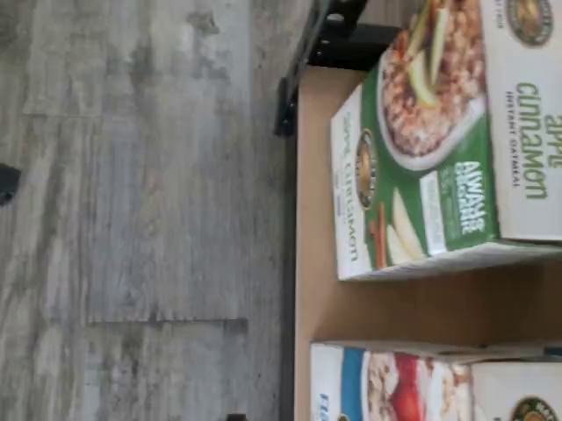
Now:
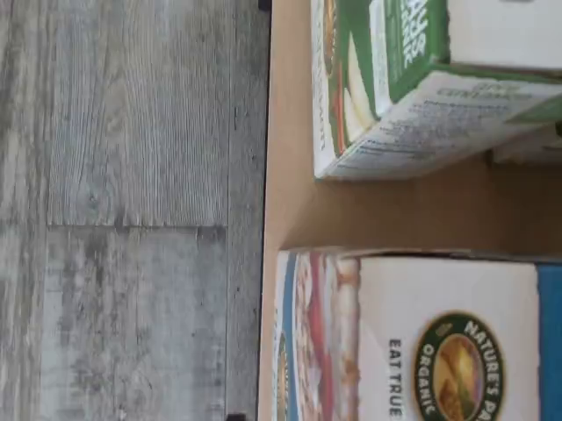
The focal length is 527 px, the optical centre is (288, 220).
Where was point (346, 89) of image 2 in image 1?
[390, 225]
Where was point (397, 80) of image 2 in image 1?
[455, 238]
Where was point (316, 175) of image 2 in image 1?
[341, 278]
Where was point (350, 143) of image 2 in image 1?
[393, 264]
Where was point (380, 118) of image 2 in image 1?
[431, 256]
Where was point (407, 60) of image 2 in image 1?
[466, 230]
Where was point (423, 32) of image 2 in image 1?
[482, 217]
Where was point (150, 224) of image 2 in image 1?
[181, 318]
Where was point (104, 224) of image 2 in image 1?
[140, 321]
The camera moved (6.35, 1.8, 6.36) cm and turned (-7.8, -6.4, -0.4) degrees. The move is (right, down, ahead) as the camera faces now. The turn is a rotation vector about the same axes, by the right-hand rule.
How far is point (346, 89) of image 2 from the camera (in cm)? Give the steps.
In image 1: (390, 225)
Lens distortion: small
With the camera's turn undone = (390, 225) rotated by (7.8, 6.4, 0.4) degrees = (454, 153)
Parallax in x = 454 - 346 = 108 px
Pixels from centre = 454 - 288 = 166 px
Depth = (focal length * move right - pixels from centre * move ahead) / parallax = (527 * 6.35 - 166 * 6.36) / 108 = (3346.45 - 1055.76) / 108 = 2290.69 / 108 = 21.2 cm
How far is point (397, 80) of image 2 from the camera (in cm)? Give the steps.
In image 1: (455, 238)
Lens distortion: small
With the camera's turn undone = (455, 238) rotated by (7.8, 6.4, 0.4) degrees = (524, 167)
Parallax in x = 524 - 397 = 127 px
Pixels from centre = 524 - 288 = 236 px
Depth = (focal length * move right - pixels from centre * move ahead) / parallax = (527 * 6.35 - 236 * 6.36) / 127 = (3346.45 - 1500.96) / 127 = 1845.49 / 127 = 14.5 cm
